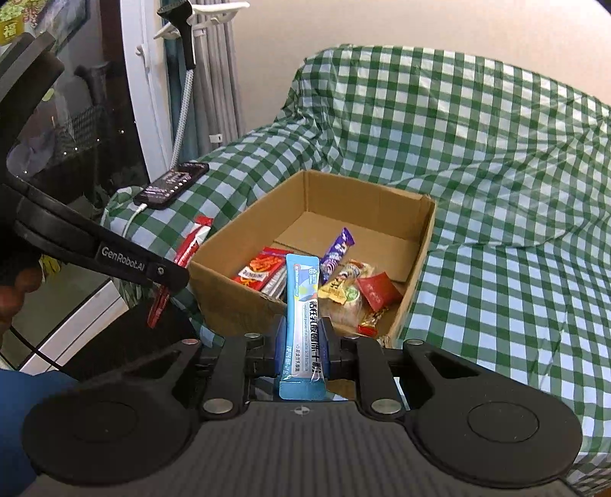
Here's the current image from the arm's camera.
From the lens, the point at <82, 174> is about 1.05 metres away.
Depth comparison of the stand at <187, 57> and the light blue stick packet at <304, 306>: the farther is the stand.
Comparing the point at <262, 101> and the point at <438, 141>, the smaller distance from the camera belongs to the point at <438, 141>.
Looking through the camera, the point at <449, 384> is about 0.06 metres away.
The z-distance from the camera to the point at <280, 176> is 0.62 metres.
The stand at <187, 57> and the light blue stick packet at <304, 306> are 0.92 metres apart.
